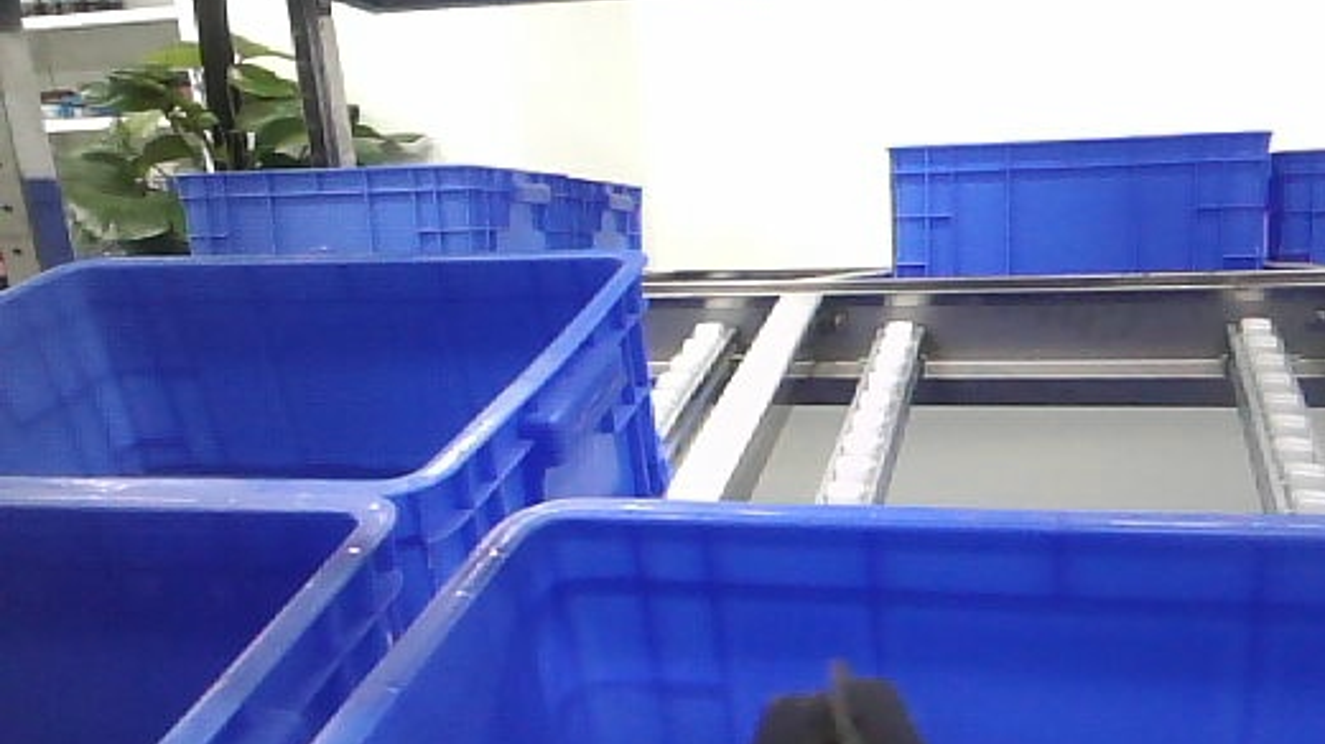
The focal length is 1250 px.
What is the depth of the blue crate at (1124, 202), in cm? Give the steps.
Actual span ≈ 41.9 cm
Edge pixels: (896, 211), (1265, 200)
Apparent span = √((1265 − 896)² + (211 − 200)²) = 369 px
Depth = focal length × actual span ÷ apparent span = 1250 × 41.9 ÷ 369 = 141.9 cm
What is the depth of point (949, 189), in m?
1.480
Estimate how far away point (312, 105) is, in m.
2.152
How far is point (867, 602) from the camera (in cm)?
48.2
